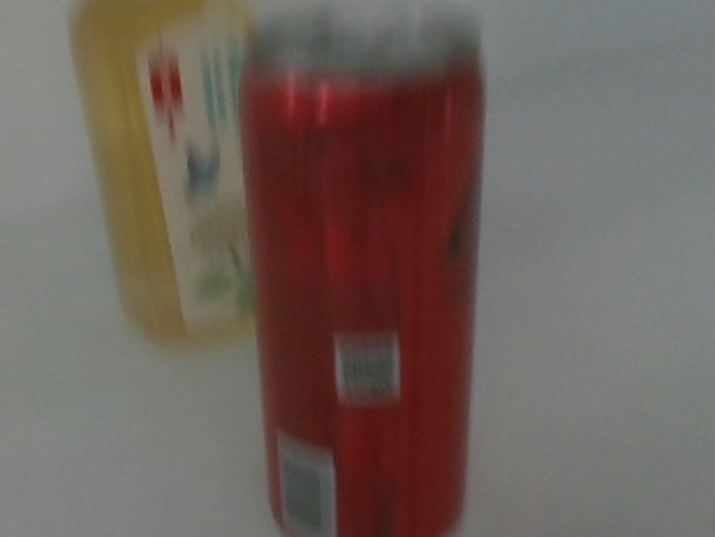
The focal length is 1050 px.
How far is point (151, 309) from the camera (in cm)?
41.2
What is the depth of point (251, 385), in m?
0.40
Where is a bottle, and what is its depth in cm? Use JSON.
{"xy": [163, 19], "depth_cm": 35.3}
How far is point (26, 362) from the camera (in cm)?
43.2
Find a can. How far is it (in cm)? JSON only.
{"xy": [389, 232], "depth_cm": 22.4}
